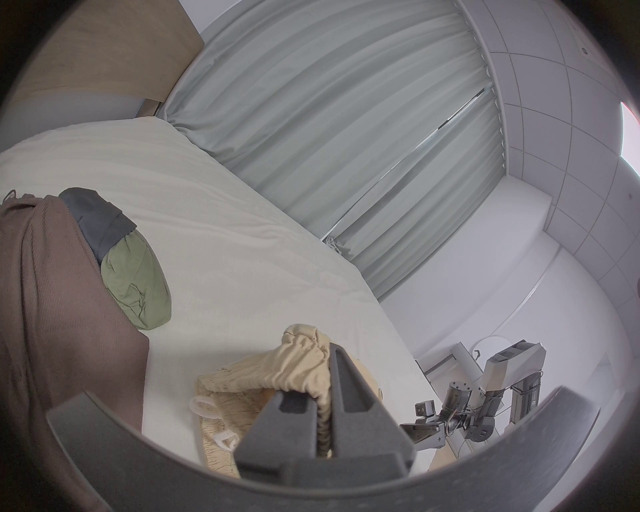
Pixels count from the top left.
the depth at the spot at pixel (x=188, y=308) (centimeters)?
23.3
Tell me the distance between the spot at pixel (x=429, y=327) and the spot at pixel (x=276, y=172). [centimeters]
226.0
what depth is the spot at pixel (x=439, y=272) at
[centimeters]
188.3
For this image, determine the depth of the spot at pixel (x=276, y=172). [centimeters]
102.2
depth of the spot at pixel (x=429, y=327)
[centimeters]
178.0
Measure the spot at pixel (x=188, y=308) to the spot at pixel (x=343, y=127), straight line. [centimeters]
119.3
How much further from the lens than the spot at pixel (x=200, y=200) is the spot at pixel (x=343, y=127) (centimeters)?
47.9
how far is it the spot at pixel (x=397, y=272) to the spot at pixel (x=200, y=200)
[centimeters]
202.1
